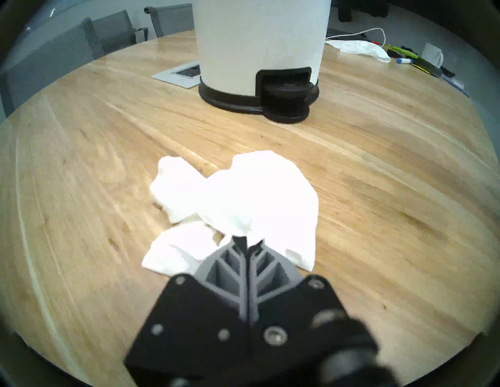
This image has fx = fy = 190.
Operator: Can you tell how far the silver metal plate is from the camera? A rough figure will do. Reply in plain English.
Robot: Depth: 326 millimeters.
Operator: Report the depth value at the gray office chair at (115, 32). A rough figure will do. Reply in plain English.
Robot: Estimated at 1518 millimeters.
